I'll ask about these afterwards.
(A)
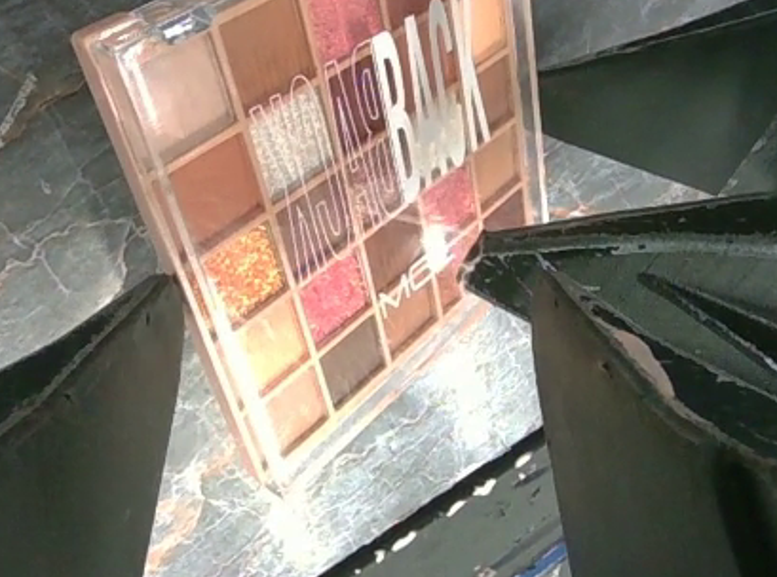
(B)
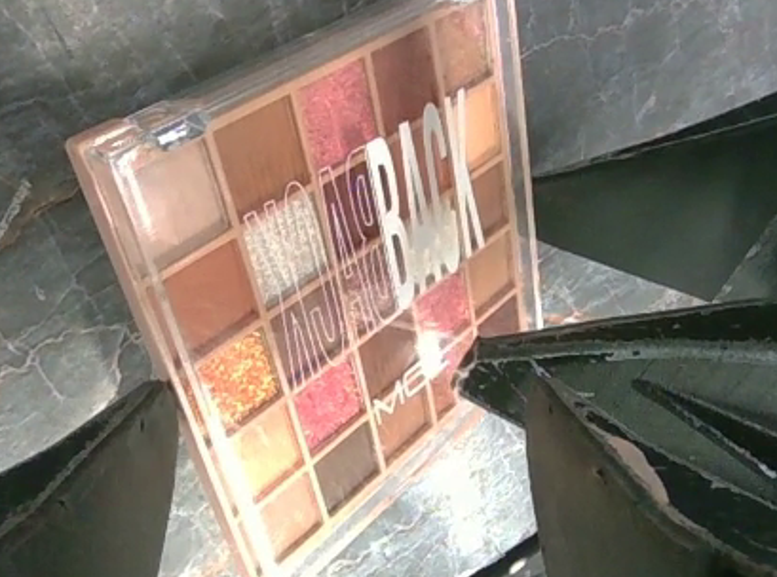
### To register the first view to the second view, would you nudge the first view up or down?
down

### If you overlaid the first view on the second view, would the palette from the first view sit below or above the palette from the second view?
above

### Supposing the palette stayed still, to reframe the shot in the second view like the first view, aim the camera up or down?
down

